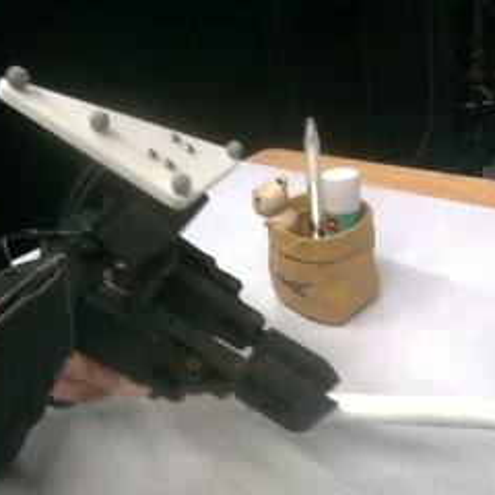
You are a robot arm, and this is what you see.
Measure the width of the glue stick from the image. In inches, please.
0.9 inches

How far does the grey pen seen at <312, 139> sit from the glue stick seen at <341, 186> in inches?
2.7 inches

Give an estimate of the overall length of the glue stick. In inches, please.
1.7 inches

